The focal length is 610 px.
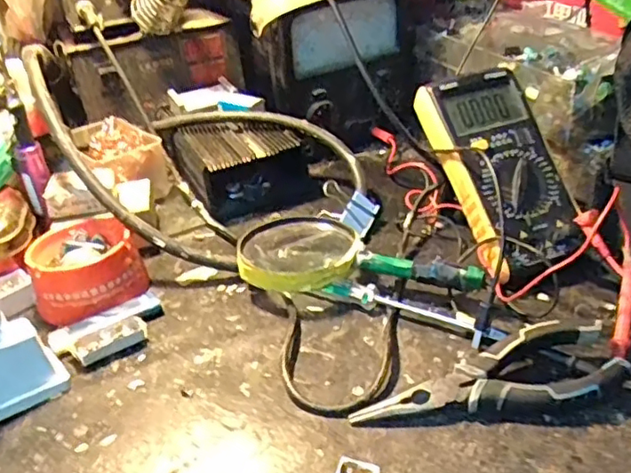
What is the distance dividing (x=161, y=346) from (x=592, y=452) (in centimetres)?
28.2

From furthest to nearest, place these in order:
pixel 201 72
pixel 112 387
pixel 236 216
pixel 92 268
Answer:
pixel 201 72 → pixel 236 216 → pixel 92 268 → pixel 112 387

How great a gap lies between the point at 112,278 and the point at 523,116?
1.138 feet

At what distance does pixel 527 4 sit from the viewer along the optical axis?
0.742 meters

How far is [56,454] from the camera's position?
352mm

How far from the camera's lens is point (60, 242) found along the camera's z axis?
0.495m

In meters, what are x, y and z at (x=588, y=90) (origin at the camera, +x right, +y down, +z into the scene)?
(0.230, -0.123, 0.513)

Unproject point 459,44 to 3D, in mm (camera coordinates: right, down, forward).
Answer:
(153, -203, 645)

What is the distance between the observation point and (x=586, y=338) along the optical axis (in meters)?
0.376

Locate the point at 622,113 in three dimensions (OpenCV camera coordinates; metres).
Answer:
(0.256, -0.102, 0.507)

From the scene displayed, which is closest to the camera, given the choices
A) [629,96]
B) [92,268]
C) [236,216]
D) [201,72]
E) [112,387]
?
[112,387]

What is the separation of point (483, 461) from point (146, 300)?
271 millimetres

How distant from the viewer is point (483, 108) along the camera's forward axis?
0.484 meters

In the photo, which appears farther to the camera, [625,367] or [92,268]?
[92,268]

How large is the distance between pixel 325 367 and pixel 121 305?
16.9 cm

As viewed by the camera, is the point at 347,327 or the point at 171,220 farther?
the point at 171,220

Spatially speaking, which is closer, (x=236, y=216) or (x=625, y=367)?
(x=625, y=367)

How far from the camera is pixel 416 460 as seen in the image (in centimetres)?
33.0

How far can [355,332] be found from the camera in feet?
1.403

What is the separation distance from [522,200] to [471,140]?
0.059 metres

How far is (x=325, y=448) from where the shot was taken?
340 mm

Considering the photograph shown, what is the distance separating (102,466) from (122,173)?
13.28 inches

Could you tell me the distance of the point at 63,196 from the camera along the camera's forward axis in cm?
51.8
